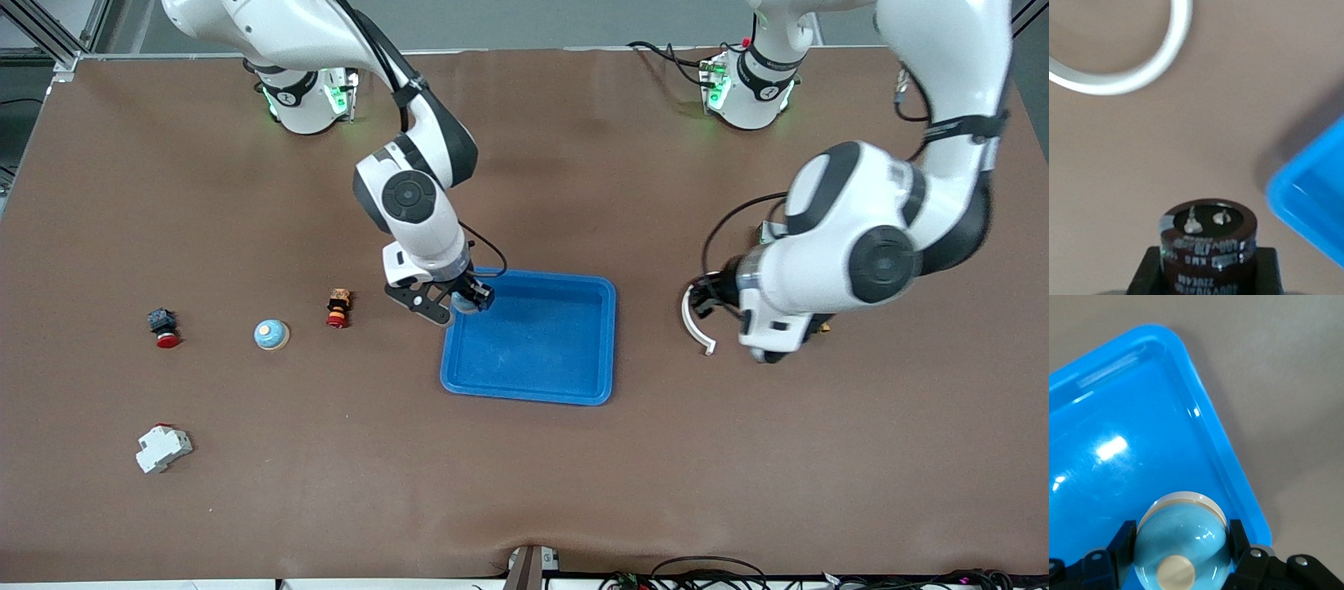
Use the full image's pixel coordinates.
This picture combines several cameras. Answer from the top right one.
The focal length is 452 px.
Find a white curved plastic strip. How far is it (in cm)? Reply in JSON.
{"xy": [1150, 69], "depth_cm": 37.9}
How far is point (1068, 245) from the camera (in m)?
0.513
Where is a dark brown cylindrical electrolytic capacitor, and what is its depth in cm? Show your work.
Position in the image: (1208, 281)
Edge pixels: (1165, 285), (1255, 285)
Span in the image = 1255 - 1165 = 90 px
True span ≈ 2.8 cm
Depth = focal length · true span / span in the image = 452 · 2.8 / 90 = 14.1 cm
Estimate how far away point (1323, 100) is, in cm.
40.7
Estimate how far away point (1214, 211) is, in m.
0.148
